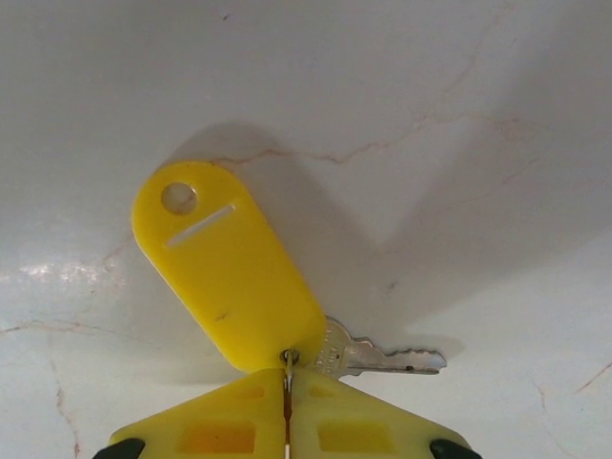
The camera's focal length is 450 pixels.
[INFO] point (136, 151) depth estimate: 7.4 centimeters
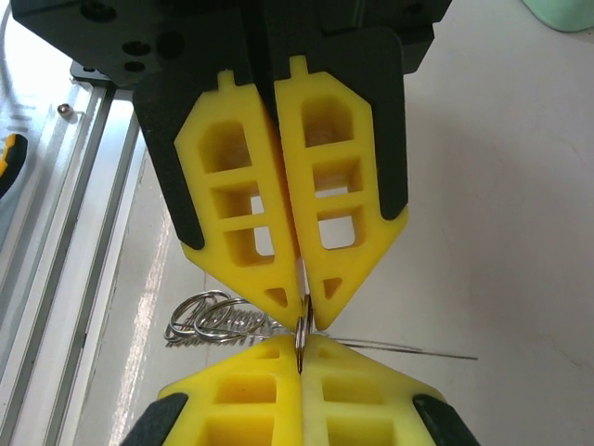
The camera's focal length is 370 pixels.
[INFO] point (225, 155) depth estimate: 8.9 centimeters
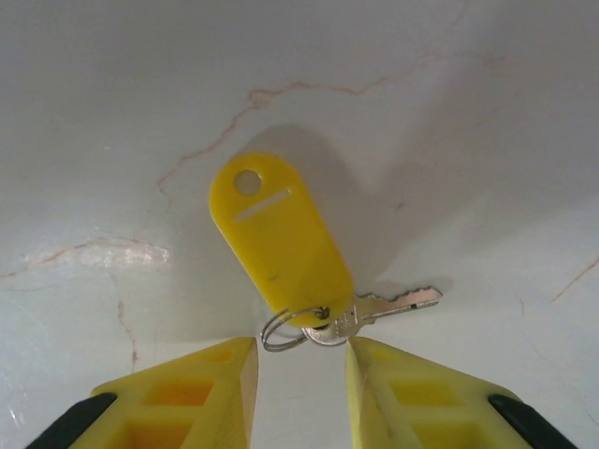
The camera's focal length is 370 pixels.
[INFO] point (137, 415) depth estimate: 5.9 centimeters
